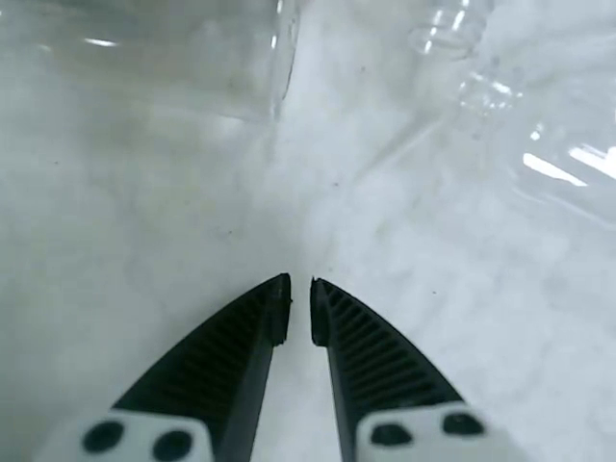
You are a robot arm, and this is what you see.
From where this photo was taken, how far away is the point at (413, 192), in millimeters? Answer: It's roughly 140 mm from the lens.
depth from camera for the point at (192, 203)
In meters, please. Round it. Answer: The depth is 0.14 m.
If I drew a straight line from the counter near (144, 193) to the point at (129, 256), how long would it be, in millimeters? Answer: About 21 mm.
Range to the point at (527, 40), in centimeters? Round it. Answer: It's about 14 cm away.
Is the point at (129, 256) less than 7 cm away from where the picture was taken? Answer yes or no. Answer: no
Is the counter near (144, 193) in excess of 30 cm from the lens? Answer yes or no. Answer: no
